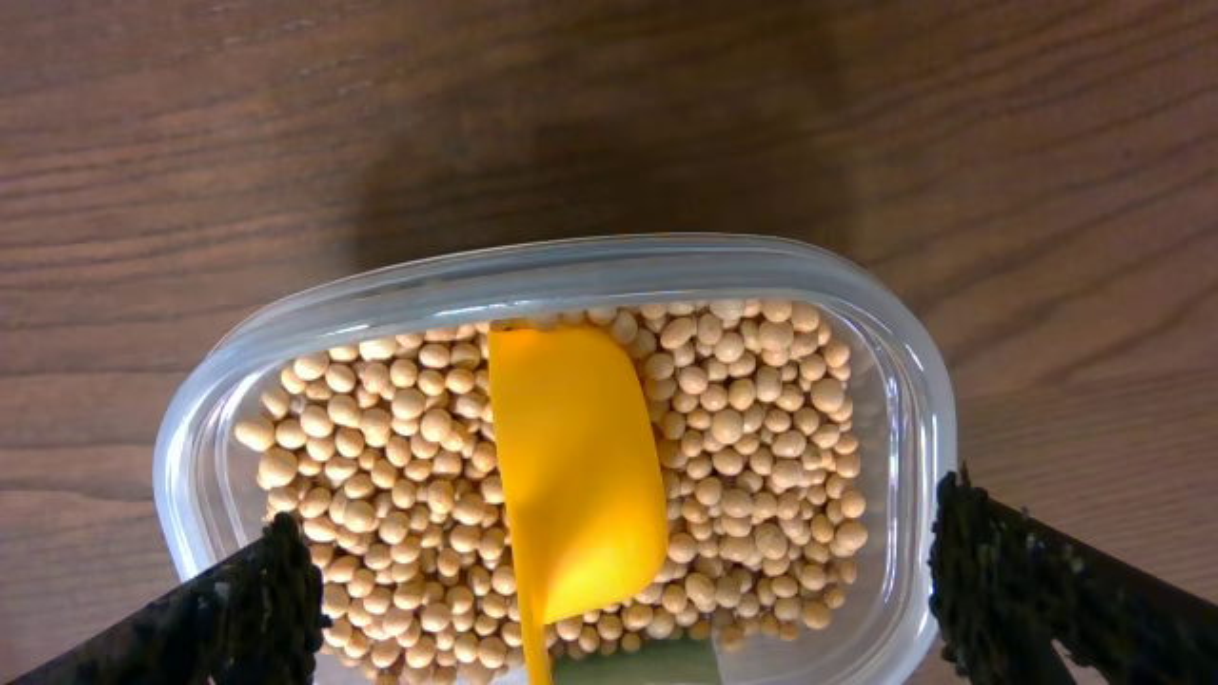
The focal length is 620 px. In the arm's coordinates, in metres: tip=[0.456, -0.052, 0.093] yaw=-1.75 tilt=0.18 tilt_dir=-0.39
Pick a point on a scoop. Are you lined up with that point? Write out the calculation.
Scoop: at (573, 427)
Where the gripper would land: (597, 461)
Gap right in the image ≈ -0.004 m
Gap up in the image ≈ 0.007 m
Image right, in the arm's axes = (cos(yaw), sin(yaw)) = (cos(-1.75), sin(-1.75)) = (-0.178, -0.984)
Image up, in the arm's axes = (-sin(yaw), cos(yaw)) = (0.984, -0.178)
Move = gap right × image right + gap up × image up = -0.004 × (-0.178, -0.984) + 0.007 × (0.984, -0.178) = (0.008, 0.003) m
Target = tip + move = (0.456, -0.052) + (0.008, 0.003) = (0.464, -0.049) m
Length of the move = √(0.008² + 0.003²) = 0.009 m
Lined up (within 0.02 m)? 0.009 < 0.02, so yes
